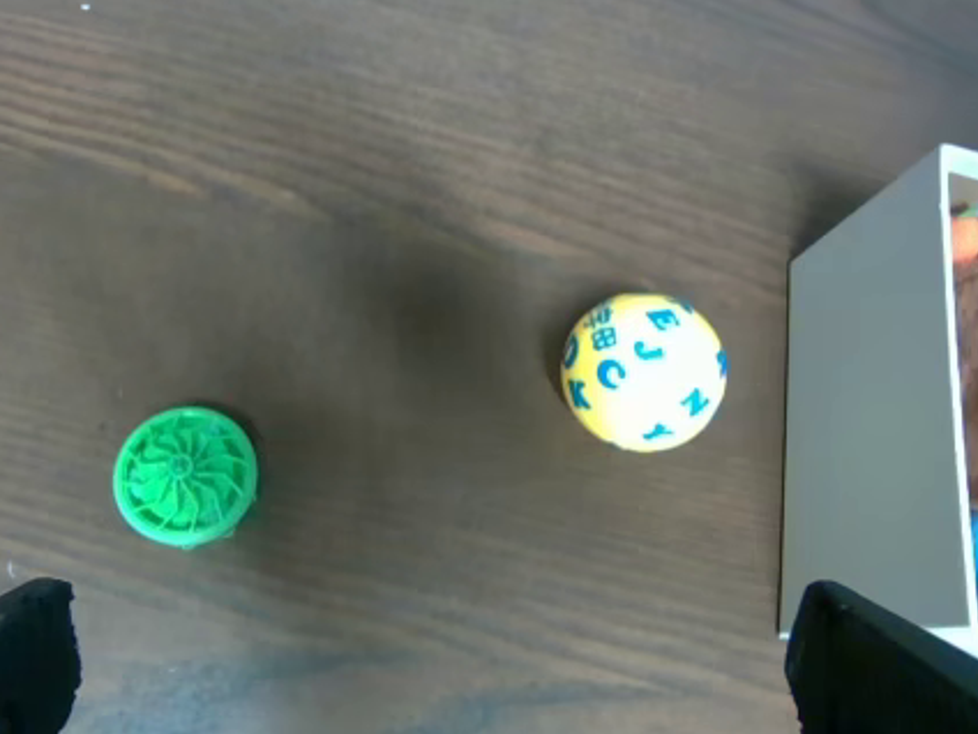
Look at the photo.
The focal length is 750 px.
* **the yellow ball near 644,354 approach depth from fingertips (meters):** 0.184
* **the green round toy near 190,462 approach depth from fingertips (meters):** 0.162
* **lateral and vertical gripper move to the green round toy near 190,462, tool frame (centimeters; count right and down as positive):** (-8.7, 8.6)
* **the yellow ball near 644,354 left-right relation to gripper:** right
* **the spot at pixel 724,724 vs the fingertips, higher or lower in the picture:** lower
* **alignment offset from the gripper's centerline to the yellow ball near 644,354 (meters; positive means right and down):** (0.084, 0.052)
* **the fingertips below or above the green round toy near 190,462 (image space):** below
